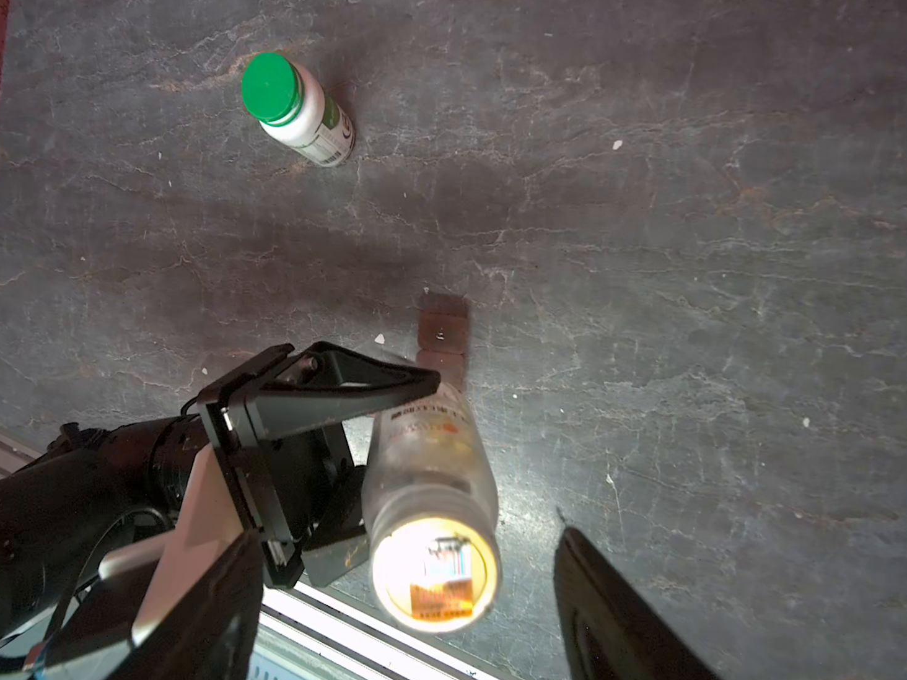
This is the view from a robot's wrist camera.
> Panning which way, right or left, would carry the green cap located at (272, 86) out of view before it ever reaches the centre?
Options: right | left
right
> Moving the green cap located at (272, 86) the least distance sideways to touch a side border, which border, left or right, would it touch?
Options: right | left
left
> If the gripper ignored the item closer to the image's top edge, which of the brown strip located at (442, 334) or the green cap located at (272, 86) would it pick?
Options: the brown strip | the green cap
the brown strip
